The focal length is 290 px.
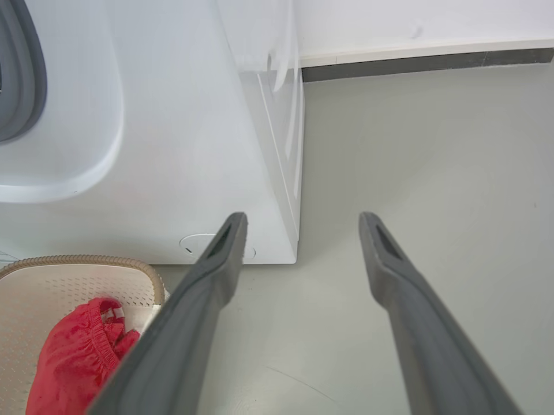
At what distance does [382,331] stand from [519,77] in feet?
2.476

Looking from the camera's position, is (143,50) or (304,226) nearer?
(143,50)

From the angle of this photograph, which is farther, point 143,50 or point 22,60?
point 22,60

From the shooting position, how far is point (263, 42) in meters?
0.277

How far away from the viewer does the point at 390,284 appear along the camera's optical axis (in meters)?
0.082

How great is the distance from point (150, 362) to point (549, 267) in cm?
58.1

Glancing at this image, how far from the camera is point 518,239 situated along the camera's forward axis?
445mm

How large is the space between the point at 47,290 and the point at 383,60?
88.8 centimetres

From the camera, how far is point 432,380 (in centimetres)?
5.6

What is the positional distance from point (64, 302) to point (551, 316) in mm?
758

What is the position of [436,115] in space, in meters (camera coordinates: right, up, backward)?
(0.384, 0.223, -0.651)

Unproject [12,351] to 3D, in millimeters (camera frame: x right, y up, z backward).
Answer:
(-397, -217, -433)

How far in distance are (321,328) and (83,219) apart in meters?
0.369

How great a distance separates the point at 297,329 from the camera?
438 millimetres

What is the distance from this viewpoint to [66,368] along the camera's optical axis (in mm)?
377

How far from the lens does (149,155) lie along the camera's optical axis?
27.8 centimetres

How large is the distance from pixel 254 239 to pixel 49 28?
296 millimetres

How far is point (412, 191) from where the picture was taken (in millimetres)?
542

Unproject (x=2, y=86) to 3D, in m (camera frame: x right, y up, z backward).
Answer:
(-0.237, 0.105, -0.247)

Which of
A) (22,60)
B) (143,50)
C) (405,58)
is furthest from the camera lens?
(405,58)

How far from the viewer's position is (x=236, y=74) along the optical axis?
0.203m

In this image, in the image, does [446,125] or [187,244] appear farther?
[446,125]

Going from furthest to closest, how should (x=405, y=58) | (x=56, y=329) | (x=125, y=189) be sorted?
1. (x=405, y=58)
2. (x=56, y=329)
3. (x=125, y=189)
